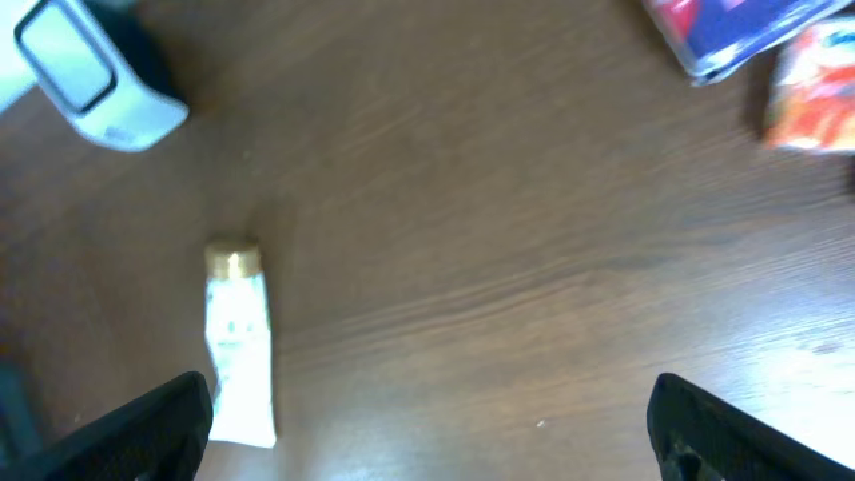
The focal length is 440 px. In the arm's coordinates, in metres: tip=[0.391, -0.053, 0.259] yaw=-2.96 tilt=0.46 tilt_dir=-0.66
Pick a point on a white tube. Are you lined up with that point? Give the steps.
White tube: pixel (235, 314)
Where the gripper would land: (530, 254)
Offset right in the image: about -0.270 m
Offset up in the image: about -0.066 m
Image right, in the arm's axes = (cos(yaw), sin(yaw)) = (cos(-2.96), sin(-2.96)) = (-0.984, -0.181)
Image up, in the arm's axes = (-sin(yaw), cos(yaw)) = (0.181, -0.984)
Move = offset right * image right + offset up * image up = -0.270 * (-0.984, -0.181) + (-0.066) * (0.181, -0.984) = (0.254, 0.114) m
Goal = tip + move = (0.391, -0.053) + (0.254, 0.114) = (0.645, 0.061) m
Length of the move = sqrt(0.254^2 + 0.114^2) = 0.278 m
Lined up (within 0.02 m)? 0.278 >= 0.02, so no
